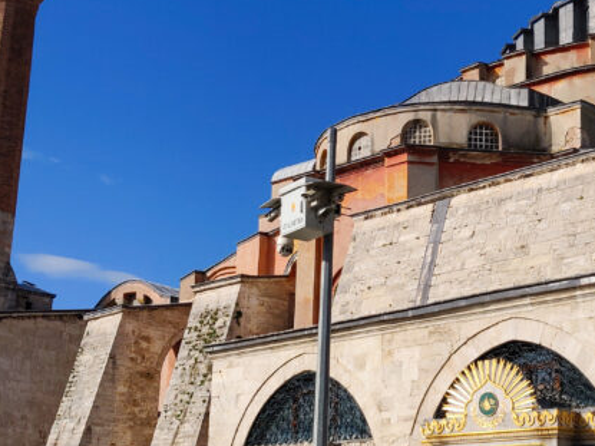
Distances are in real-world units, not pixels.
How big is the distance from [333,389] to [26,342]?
18114 mm

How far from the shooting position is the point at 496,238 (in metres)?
17.6

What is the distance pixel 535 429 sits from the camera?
12.5m

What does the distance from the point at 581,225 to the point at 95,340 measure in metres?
17.2

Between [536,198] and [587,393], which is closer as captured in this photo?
[587,393]

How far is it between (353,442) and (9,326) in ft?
62.1

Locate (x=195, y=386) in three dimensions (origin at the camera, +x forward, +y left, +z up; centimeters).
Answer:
(2510, 237, -385)

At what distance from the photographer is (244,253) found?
28194 mm

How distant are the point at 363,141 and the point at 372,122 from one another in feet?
1.69

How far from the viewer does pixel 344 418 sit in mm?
15907

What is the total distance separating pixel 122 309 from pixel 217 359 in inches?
444

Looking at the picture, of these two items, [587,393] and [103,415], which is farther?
[103,415]

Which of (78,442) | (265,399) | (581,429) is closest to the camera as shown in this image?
(581,429)

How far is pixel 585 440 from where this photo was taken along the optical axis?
12.4 m

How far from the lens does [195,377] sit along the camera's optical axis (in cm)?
2538

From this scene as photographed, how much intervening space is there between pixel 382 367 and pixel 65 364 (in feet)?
63.0

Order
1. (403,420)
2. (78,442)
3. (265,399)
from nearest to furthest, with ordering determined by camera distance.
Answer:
1. (403,420)
2. (265,399)
3. (78,442)

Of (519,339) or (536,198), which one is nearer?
(519,339)

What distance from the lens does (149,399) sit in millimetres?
28768

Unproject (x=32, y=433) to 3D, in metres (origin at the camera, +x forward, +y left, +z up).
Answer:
(31.66, 7.70, -6.16)

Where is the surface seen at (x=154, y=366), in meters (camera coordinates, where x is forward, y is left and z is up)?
(29.15, 3.87, -3.91)

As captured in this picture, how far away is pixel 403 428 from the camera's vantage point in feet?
48.3

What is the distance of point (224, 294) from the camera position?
2654cm
